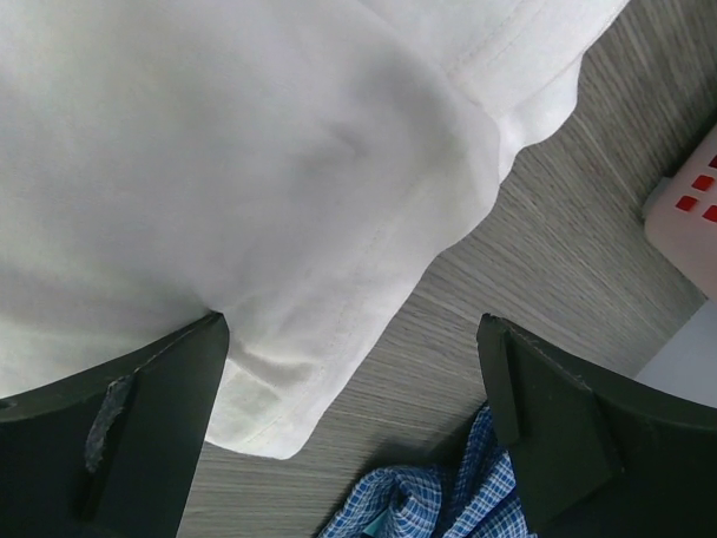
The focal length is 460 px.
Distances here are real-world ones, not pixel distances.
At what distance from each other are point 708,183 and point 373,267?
0.155 meters

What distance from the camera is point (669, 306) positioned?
30.4 cm

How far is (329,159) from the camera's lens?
130mm

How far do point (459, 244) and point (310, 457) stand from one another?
0.390ft

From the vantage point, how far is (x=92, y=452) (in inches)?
2.96

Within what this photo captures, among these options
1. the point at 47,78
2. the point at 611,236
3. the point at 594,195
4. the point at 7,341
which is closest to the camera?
the point at 47,78

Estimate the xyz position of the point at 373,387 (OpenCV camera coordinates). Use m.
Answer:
(0.007, 0.053, 0.207)

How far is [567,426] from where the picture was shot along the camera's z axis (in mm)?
86

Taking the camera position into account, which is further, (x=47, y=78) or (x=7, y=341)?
(x=7, y=341)

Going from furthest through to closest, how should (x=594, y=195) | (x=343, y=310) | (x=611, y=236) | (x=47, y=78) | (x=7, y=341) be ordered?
(x=611, y=236)
(x=594, y=195)
(x=343, y=310)
(x=7, y=341)
(x=47, y=78)

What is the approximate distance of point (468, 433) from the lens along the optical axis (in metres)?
0.270

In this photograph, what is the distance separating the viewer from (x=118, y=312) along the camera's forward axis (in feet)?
0.427

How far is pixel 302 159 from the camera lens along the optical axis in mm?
126

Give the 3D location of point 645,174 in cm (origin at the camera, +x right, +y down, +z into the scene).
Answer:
(13.5, -4.5, 21.5)

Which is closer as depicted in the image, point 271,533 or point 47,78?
point 47,78

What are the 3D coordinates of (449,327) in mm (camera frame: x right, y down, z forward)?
(41, 26, 209)

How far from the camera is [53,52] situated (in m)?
0.094

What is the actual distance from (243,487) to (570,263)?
18.5cm

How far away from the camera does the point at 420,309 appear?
19.4 centimetres

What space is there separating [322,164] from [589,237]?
0.153m

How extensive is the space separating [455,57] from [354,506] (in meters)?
0.216

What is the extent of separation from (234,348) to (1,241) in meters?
0.070
